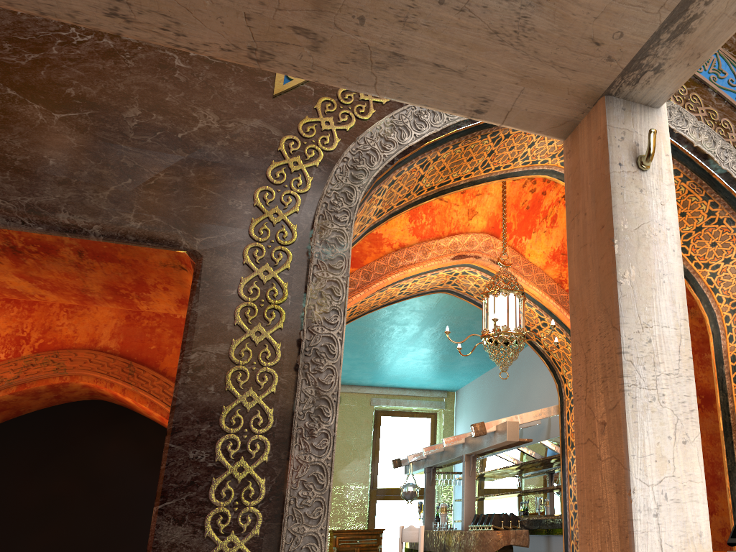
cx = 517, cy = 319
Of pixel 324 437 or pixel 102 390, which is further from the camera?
pixel 102 390

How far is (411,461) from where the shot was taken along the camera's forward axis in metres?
11.2

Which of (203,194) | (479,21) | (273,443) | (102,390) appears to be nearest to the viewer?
(479,21)

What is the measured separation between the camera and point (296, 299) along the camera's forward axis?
333 cm

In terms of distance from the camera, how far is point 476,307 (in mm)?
8629

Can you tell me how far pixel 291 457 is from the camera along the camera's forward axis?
3.00m

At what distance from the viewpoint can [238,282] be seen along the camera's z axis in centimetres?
324

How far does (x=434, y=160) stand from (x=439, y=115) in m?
0.45

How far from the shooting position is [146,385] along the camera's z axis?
5713 millimetres

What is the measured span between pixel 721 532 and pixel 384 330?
601cm

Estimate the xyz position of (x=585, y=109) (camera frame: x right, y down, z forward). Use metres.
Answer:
(0.19, -0.61, 1.77)

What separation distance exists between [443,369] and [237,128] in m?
9.66

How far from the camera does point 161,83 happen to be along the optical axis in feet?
11.1

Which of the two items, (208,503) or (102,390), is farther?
(102,390)

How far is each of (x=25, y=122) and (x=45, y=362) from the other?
128 inches

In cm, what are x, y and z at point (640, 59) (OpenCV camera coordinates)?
(31, -67, 158)

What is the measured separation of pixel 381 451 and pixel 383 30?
13.5 metres

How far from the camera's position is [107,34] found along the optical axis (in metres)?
3.35

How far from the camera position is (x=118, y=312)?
5.82m

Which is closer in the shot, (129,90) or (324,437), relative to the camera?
(324,437)

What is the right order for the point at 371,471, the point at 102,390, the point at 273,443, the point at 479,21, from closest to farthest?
the point at 479,21 → the point at 273,443 → the point at 102,390 → the point at 371,471

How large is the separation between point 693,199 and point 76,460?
6.34m

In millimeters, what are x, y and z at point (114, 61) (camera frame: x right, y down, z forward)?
(-2202, -1403, 3324)
